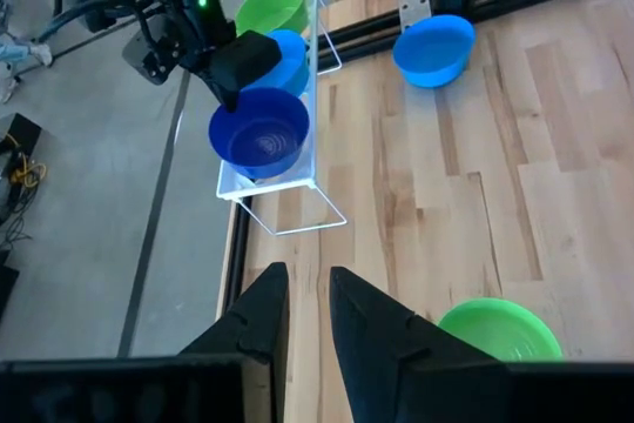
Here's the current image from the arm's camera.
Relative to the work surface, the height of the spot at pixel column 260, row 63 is 29 cm.
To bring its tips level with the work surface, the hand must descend 41 cm.
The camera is 51 cm above the work surface.
